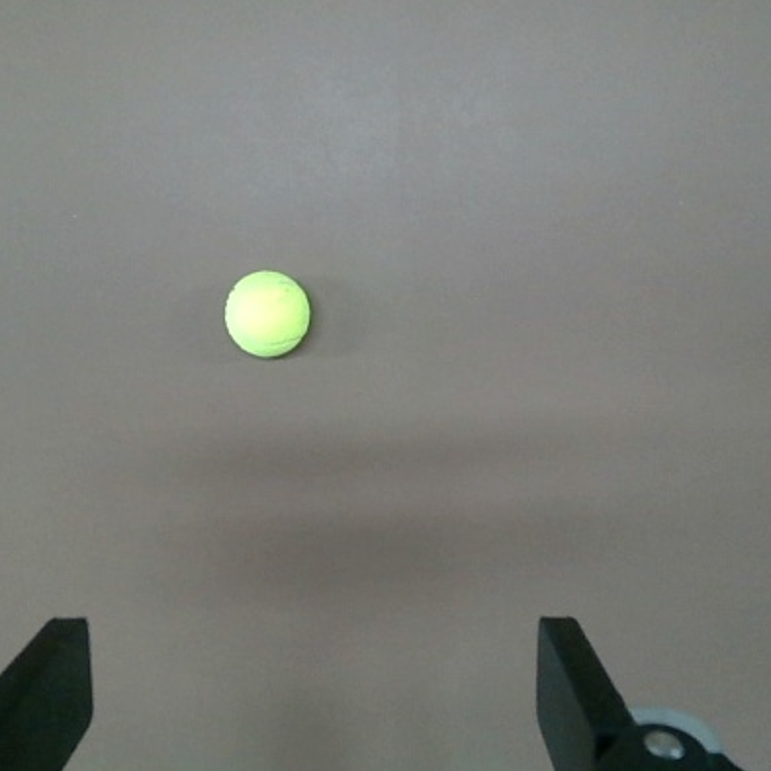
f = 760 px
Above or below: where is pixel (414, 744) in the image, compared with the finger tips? below
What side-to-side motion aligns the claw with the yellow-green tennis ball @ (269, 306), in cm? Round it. left: 6 cm
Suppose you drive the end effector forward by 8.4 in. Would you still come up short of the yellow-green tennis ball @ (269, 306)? yes
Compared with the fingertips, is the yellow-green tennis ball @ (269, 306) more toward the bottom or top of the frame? top
